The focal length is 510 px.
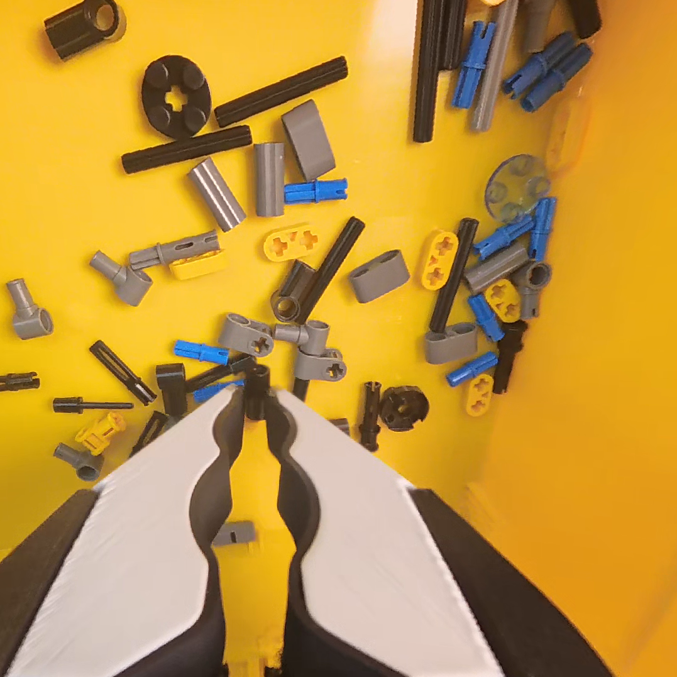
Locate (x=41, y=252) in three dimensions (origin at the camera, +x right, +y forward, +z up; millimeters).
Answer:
(-79, 129, 22)

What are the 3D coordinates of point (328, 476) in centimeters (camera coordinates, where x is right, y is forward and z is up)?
(-0.3, 9.7, -2.7)

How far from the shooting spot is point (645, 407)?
12.4cm

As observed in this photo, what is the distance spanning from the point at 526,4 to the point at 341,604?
13.1 centimetres

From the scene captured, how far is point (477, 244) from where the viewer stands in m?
0.15

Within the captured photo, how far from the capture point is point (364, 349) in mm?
160

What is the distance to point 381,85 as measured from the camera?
13.5 centimetres

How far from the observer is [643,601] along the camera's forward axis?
120 mm

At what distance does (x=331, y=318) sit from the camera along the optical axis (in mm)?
154

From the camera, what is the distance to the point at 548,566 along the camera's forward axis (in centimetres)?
15.2

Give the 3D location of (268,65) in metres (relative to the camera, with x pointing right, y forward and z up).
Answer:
(-0.018, 0.128, 0.059)

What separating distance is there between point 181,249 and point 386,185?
5.5 cm

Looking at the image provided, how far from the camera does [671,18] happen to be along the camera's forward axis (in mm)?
124

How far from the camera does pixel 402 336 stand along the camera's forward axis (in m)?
0.16
